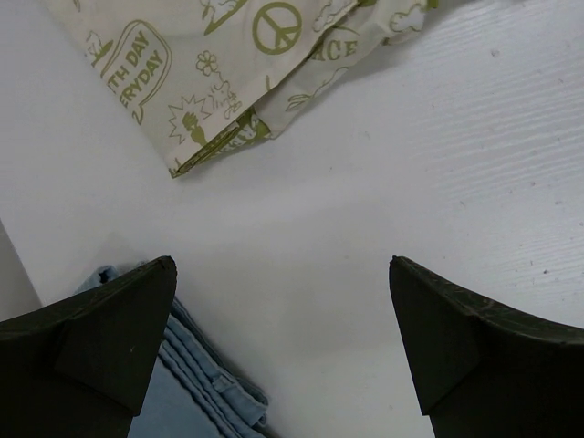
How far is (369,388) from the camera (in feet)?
0.999

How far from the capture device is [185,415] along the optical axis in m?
0.309

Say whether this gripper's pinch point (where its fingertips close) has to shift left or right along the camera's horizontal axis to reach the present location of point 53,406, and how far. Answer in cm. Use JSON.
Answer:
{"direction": "left", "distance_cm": 4.6}

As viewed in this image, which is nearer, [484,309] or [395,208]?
[484,309]

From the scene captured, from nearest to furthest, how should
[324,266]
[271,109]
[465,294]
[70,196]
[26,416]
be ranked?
1. [26,416]
2. [465,294]
3. [271,109]
4. [324,266]
5. [70,196]

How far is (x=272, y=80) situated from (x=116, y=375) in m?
0.175

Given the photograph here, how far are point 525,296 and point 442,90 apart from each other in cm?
15.5

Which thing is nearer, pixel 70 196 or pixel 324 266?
pixel 324 266

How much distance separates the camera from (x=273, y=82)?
21.3 cm

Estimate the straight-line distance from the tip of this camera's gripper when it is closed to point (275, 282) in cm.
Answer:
15.3

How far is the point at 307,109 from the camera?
254mm

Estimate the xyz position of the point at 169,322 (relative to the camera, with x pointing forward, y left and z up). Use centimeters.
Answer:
(30.0, 10.6, -8.3)

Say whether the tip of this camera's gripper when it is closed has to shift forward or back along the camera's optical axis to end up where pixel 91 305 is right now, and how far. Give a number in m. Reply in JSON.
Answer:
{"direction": "back", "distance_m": 0.057}

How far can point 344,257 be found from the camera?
27.7cm

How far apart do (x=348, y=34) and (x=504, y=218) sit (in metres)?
0.158

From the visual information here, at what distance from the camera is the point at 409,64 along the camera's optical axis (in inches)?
9.00

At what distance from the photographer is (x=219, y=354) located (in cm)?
33.5

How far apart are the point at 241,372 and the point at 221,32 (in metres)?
0.283

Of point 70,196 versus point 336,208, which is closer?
point 336,208

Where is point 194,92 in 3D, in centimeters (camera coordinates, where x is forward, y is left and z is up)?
(22.9, 6.4, 8.5)

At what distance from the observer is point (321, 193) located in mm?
267

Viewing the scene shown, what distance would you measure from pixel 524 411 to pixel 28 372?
0.311ft

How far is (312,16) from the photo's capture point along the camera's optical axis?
204 mm

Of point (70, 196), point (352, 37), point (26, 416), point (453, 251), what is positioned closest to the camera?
point (26, 416)

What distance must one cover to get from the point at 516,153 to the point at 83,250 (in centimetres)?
37.1

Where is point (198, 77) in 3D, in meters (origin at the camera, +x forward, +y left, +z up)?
(0.227, 0.061, 0.094)

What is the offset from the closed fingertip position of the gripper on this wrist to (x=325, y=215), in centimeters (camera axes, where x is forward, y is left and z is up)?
(12.2, -2.9, 2.2)
